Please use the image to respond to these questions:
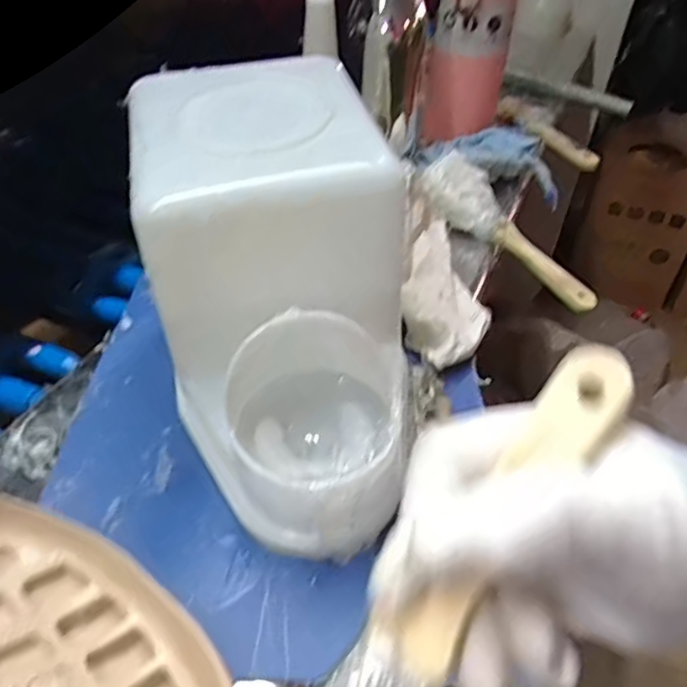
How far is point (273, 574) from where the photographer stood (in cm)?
32.9

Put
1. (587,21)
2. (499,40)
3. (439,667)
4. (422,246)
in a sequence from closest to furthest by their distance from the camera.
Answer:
(439,667) → (422,246) → (499,40) → (587,21)

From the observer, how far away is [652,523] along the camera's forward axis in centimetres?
16.0

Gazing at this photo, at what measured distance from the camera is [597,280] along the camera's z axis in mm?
1632

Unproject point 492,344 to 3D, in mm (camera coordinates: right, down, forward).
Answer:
(241, 2, 1019)

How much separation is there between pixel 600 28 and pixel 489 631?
112.0 cm

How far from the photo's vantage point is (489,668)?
0.176 m

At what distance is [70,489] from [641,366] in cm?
121.2

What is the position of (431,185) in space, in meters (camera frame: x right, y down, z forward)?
(0.078, -0.141, 0.561)

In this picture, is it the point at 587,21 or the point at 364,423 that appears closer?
the point at 364,423

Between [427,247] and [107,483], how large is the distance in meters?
0.289

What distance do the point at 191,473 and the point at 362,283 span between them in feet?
0.496

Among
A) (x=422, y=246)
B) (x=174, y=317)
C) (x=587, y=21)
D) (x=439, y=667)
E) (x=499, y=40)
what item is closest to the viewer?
(x=439, y=667)

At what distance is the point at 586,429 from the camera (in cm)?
18.4

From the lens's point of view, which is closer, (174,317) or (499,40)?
(174,317)

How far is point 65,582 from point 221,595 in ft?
0.243

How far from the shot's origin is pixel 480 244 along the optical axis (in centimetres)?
56.1

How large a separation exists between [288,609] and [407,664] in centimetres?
15.7

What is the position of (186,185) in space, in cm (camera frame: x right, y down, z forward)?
(-7.5, -7.5, 30.0)

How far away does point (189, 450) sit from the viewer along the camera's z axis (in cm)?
38.0

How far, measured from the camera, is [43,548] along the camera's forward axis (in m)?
0.290

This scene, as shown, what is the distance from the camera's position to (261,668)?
0.291m

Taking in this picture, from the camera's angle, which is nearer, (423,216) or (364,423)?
(364,423)
